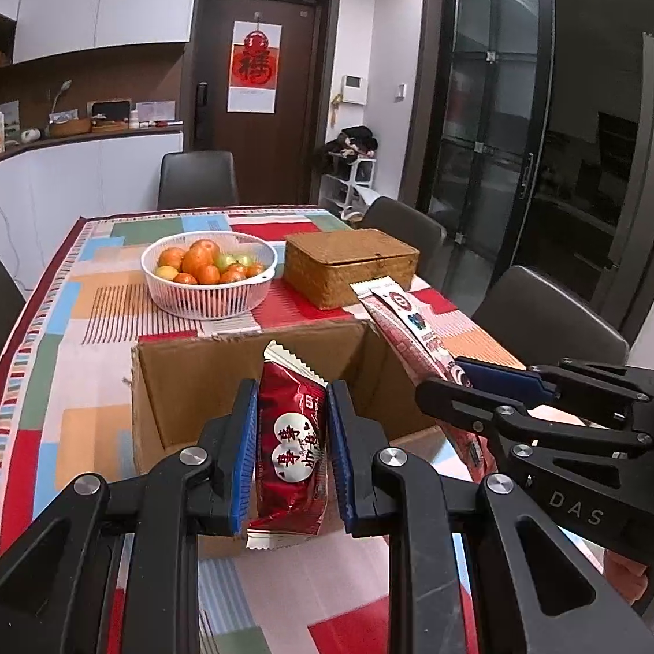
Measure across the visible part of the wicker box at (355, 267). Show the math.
Actual size ~ 28.1 cm
Edges: (283, 273), (417, 263)
Size in pixels = sqrt((417 - 283)**2 + (273 - 263)**2) = 134 px
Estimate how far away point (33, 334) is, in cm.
47.8
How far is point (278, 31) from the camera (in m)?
1.920
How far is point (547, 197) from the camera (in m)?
1.355
